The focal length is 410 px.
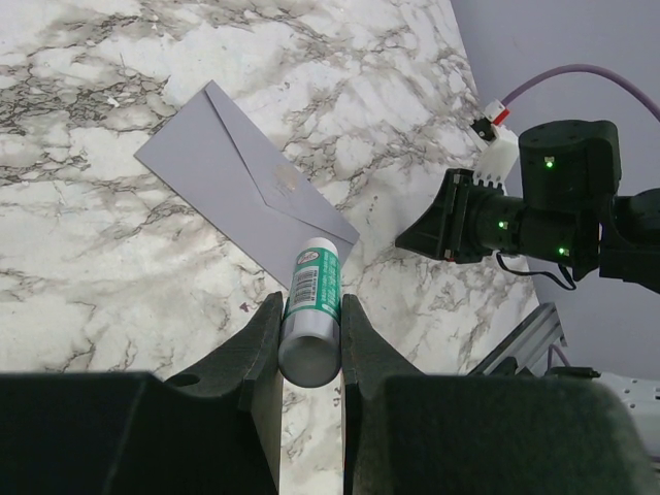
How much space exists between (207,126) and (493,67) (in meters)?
0.610

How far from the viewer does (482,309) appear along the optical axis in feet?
2.061

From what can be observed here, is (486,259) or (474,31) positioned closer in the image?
(486,259)

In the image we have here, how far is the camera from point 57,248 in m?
0.275

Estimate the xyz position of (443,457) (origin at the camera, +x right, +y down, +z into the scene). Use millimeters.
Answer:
(8, 15, 30)

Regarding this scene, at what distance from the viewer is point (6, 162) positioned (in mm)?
264

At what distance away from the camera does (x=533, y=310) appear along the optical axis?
75.8 cm

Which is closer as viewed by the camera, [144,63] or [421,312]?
[144,63]

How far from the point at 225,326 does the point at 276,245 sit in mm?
92

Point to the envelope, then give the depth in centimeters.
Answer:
(248, 190), 38.0 centimeters

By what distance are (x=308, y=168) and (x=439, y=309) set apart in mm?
269

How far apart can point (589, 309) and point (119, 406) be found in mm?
882

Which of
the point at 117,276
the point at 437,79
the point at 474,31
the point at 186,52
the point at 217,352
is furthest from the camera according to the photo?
the point at 474,31

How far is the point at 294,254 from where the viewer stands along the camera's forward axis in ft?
1.328

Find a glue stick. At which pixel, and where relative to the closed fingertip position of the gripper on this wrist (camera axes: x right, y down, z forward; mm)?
(312,294), offset (0, -5, -19)

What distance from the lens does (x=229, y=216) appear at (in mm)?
364

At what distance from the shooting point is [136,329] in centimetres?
29.9

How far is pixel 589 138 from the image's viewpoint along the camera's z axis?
12.12 inches

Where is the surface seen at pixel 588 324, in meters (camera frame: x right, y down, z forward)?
(0.484, 0.136, 0.760)
